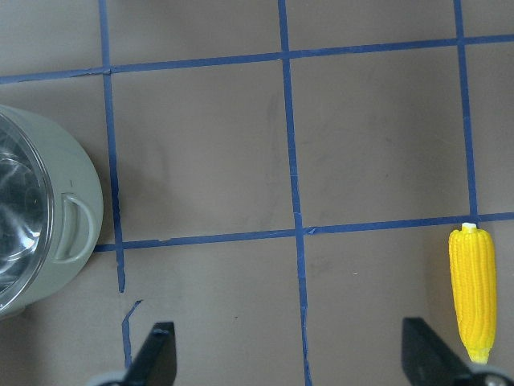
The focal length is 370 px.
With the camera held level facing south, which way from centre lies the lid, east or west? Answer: east
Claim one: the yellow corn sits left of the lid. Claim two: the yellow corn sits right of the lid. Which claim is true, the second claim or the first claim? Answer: the second claim
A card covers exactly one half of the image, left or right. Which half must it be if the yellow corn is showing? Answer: left
